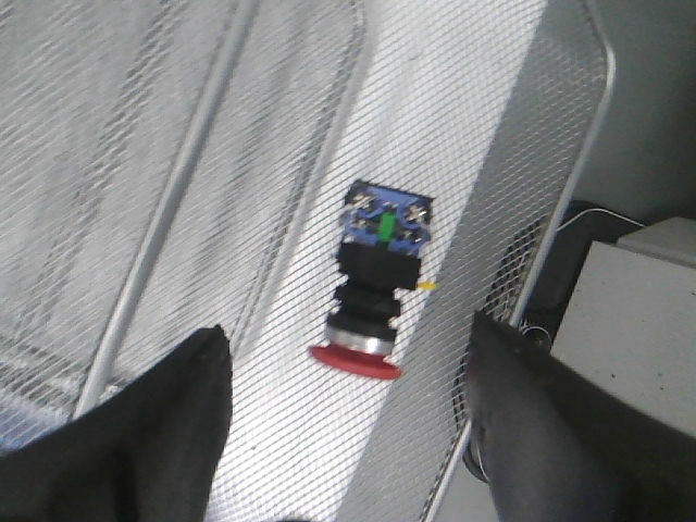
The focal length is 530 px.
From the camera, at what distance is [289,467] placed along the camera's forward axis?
32.8 cm

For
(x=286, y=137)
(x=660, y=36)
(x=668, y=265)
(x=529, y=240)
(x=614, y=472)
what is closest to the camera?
(x=614, y=472)

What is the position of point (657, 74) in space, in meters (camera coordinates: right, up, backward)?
(0.585, 0.308, -1.020)

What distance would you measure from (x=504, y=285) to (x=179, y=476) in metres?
0.20

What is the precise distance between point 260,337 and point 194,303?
0.04 m

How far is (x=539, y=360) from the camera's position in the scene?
0.09 meters

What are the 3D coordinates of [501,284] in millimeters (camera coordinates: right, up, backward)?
(73, -23, -256)

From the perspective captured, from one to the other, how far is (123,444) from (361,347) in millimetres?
137

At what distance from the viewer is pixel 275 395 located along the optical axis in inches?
12.94

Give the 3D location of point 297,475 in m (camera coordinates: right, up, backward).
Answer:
(-0.031, -0.146, -0.328)

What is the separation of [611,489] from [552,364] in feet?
0.10

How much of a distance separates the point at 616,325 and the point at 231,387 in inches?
30.50

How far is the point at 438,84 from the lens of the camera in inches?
12.92

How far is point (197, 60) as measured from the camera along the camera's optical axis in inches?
12.58

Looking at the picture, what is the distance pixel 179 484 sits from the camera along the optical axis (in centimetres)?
8.6

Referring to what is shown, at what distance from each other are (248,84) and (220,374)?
0.25 metres

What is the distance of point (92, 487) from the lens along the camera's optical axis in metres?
0.06

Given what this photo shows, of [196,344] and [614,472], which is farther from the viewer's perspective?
[196,344]

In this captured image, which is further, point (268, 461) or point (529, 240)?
point (268, 461)

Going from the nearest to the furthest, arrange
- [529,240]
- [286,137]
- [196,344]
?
[196,344], [529,240], [286,137]

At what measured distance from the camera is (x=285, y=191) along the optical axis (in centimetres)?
32.7

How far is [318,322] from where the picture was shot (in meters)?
0.33
